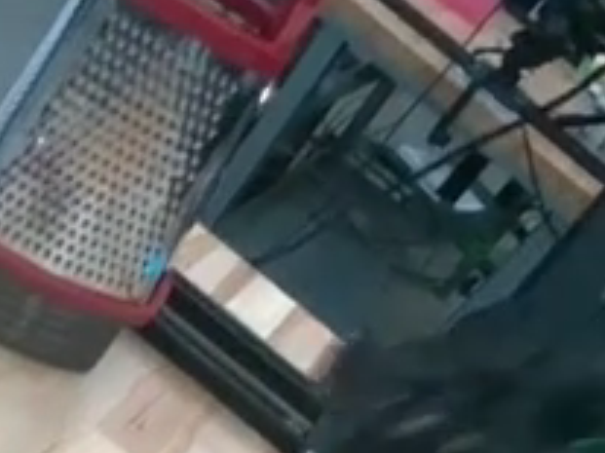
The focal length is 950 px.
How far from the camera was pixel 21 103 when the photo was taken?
1.795ft

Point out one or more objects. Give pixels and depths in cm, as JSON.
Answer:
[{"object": "metal grater", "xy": [100, 141], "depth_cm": 54.4}]

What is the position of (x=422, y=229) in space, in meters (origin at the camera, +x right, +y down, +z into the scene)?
(0.389, 0.016, 3.128)

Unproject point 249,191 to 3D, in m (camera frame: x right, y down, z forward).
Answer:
(-0.141, -0.088, 2.545)

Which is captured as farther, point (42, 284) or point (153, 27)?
point (42, 284)

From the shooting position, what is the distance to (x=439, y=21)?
7.014 feet

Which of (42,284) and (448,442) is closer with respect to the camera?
(448,442)

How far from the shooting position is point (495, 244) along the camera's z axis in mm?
3168

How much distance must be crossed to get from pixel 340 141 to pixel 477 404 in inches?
105.65

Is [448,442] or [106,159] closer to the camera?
[448,442]

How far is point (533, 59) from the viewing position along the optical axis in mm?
2129

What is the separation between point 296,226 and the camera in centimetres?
269.9

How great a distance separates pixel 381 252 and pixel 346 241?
15.1 centimetres

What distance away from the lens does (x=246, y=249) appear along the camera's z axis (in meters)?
2.471

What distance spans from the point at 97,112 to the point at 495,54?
1681 millimetres

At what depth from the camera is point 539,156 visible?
6.082ft

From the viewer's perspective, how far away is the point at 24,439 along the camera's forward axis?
552 millimetres

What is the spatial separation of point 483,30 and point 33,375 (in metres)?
1.878
